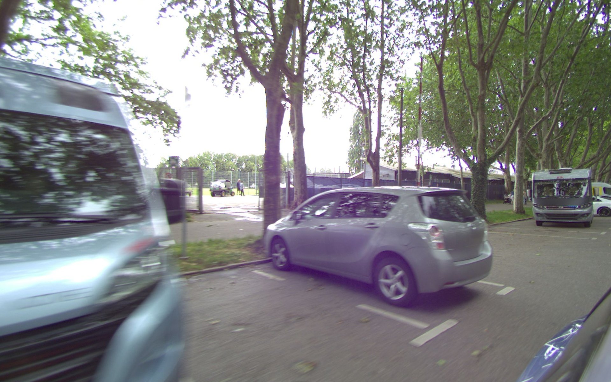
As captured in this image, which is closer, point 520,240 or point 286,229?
point 286,229

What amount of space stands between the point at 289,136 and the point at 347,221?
14630 millimetres

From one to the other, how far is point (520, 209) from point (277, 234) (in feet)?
72.3

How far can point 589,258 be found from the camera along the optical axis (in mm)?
7245

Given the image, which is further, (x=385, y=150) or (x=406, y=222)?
(x=385, y=150)

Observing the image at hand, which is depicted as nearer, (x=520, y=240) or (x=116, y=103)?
(x=116, y=103)

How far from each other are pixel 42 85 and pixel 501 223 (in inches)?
750

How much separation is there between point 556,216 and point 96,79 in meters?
18.4

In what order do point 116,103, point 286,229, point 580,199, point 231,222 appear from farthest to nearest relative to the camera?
point 580,199 > point 231,222 > point 286,229 > point 116,103

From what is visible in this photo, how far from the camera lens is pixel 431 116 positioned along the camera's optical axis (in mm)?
31656

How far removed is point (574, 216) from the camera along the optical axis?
1446 centimetres

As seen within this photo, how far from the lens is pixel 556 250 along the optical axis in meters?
8.30

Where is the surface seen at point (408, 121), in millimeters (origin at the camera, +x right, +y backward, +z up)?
(9415, -27725, 5549)

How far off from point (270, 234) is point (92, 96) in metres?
4.56

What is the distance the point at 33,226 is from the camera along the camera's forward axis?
1.62 m

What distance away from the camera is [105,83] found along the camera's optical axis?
3029 mm

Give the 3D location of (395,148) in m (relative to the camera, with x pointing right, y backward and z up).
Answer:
(9.13, -30.74, 3.61)

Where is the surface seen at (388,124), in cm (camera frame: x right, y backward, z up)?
(784, -2859, 549)

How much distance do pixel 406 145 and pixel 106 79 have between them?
92.0ft

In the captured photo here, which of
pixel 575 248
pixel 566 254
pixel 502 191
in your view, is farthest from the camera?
pixel 502 191

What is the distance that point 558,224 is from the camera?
15.3 meters

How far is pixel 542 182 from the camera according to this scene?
17504 mm

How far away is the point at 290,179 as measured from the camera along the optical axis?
751 inches
